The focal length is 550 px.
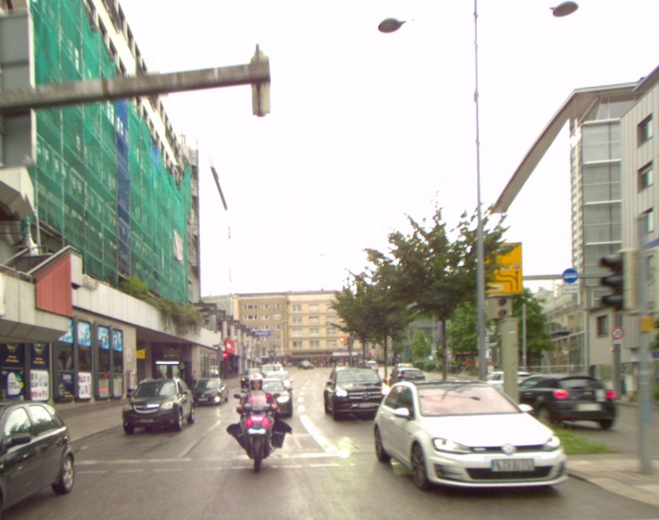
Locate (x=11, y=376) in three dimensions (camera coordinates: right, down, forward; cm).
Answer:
(-1123, 388, 1771)

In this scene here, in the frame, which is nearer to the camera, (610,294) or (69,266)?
(610,294)

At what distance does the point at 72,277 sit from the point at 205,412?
9.75 m

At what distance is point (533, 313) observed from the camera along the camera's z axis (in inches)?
1679

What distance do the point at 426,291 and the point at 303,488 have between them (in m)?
10.7

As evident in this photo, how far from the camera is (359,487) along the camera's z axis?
7872 millimetres

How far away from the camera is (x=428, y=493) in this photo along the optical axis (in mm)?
7241

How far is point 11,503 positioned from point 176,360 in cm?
4120

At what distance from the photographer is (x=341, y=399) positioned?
18.1m

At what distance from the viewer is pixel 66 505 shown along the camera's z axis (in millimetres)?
6809

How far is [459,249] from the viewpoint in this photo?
18.3m

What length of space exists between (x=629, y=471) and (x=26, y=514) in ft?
28.9

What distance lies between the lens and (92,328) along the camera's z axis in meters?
24.9

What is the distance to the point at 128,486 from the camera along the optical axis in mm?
8209

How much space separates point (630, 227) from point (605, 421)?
3457cm

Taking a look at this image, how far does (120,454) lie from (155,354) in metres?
32.5

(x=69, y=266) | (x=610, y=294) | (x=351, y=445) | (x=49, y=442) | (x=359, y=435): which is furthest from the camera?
(x=69, y=266)

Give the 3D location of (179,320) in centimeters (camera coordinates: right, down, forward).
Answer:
(-1088, 414, 3869)

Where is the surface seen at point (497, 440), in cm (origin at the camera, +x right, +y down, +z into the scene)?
(206, 227, 706)

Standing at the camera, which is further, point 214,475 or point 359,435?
point 359,435

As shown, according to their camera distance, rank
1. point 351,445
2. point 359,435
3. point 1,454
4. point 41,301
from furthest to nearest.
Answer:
point 41,301, point 359,435, point 351,445, point 1,454

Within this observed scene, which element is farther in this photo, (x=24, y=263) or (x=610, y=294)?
(x=24, y=263)

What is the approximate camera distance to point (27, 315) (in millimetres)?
14589
